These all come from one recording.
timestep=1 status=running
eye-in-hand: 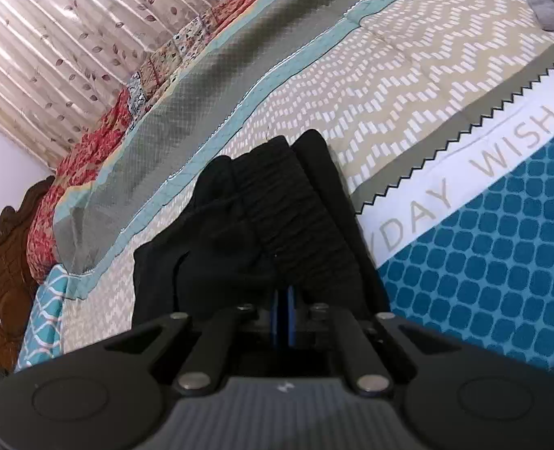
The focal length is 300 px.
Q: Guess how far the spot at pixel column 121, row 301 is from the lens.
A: 0.510 metres
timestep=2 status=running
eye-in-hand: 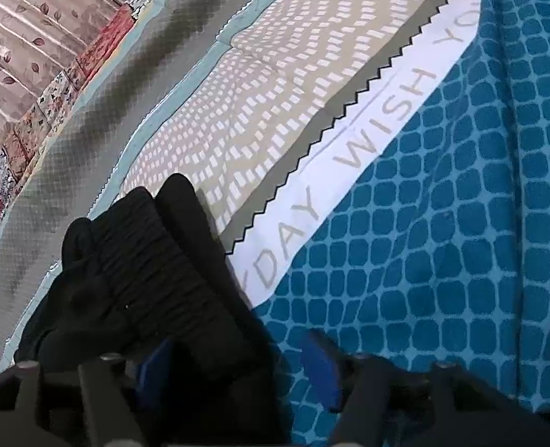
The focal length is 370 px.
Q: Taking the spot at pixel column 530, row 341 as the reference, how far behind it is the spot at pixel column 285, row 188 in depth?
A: 0.121 metres
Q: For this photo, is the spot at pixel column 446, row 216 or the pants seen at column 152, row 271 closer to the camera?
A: the spot at pixel column 446, row 216
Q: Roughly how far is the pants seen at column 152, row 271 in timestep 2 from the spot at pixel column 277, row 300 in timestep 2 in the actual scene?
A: 0.070 metres
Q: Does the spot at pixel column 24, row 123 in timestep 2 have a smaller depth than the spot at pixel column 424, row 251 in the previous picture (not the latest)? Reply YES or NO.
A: NO
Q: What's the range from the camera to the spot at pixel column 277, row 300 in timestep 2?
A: 0.189 metres
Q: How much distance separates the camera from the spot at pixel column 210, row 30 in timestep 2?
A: 0.591 metres
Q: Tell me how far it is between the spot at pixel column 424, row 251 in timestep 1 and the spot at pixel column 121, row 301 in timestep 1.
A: 0.533 metres
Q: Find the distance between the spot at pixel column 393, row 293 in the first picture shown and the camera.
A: 0.164 metres
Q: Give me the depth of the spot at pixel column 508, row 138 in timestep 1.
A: 0.143 metres
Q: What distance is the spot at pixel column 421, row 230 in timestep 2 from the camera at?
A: 0.135 metres
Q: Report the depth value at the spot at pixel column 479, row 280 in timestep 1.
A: 0.128 metres
